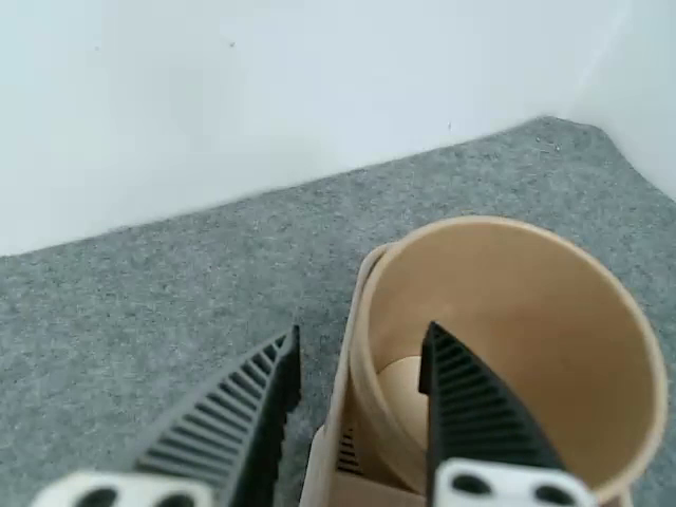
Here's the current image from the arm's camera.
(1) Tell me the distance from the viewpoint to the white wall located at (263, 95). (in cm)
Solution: 33.5 cm.
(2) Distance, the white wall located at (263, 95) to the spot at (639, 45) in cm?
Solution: 40.0 cm.
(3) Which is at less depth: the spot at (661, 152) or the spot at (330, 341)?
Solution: The spot at (330, 341).
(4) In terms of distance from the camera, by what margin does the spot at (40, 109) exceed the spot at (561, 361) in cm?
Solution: 9.9 cm.
